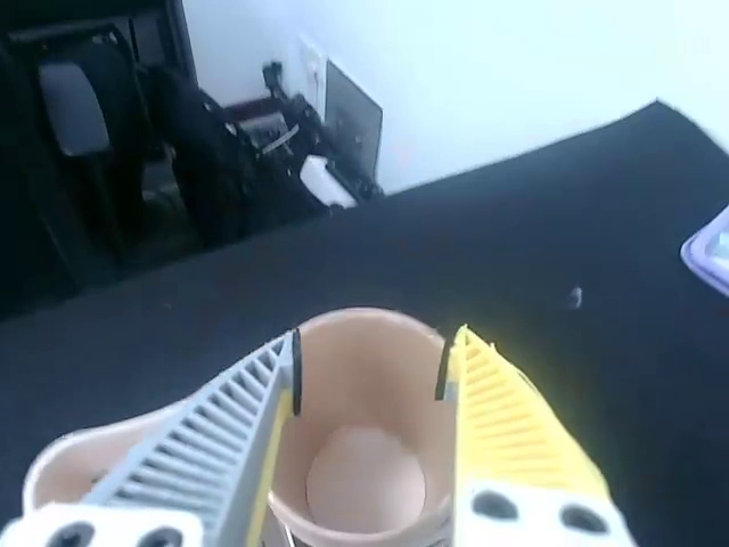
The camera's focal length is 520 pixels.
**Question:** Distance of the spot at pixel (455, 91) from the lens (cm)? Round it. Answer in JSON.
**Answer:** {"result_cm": 69}

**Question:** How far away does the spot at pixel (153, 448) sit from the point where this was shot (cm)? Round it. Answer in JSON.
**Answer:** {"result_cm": 9}

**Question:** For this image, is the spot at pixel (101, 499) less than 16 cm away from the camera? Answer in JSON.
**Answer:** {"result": true}

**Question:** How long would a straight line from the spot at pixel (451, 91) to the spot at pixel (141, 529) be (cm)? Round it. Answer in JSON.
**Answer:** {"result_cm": 70}

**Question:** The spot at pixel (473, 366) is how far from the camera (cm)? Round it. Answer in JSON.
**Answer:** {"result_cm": 11}

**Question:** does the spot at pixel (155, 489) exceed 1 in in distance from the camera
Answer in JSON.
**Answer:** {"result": true}

